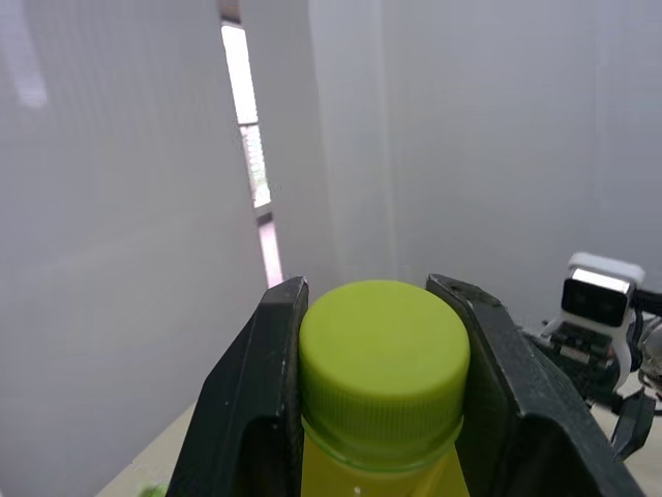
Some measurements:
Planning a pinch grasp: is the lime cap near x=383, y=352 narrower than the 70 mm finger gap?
Yes
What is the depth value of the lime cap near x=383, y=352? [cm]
Around 7.0 cm.
